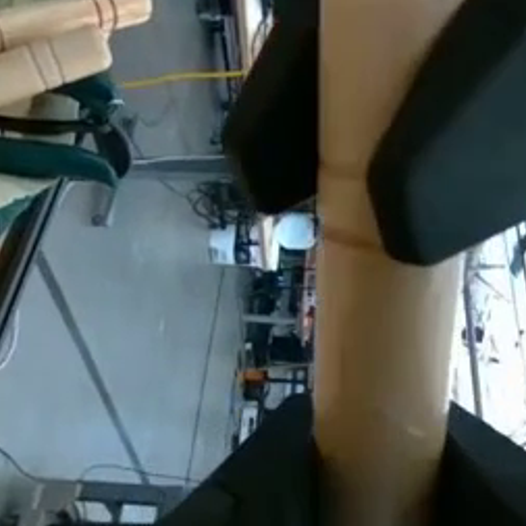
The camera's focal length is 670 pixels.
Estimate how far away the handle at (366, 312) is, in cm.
7.9
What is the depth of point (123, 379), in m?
3.59
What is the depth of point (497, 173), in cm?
6.3
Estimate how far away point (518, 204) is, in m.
0.07
